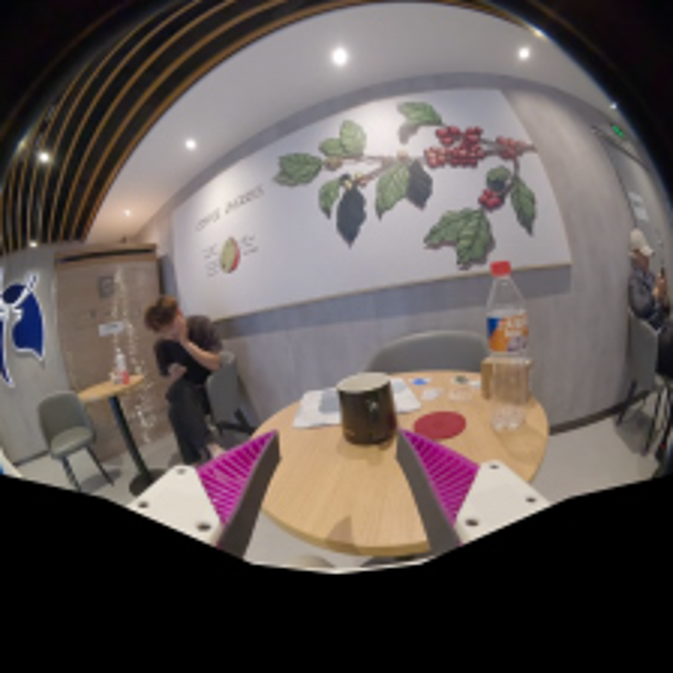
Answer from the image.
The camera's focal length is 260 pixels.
Operator: Do you think the point at 226,362 or the round wooden table at 338,497 is closer to the camera? Format: JSON
Robot: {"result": "round wooden table at 338,497"}
Operator: Measure how far the point at 362,202 and the point at 154,440 are from each other. Report lengths in inches. Format: JSON
Robot: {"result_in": 112.8}
Operator: Where in the image do you see the dark cup, and how far from the camera (in inches)? Format: JSON
Robot: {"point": [365, 410], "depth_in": 15.7}
Operator: Need to know if the point at 350,181 is further from the camera than the point at 512,428. Format: JSON
Robot: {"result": true}
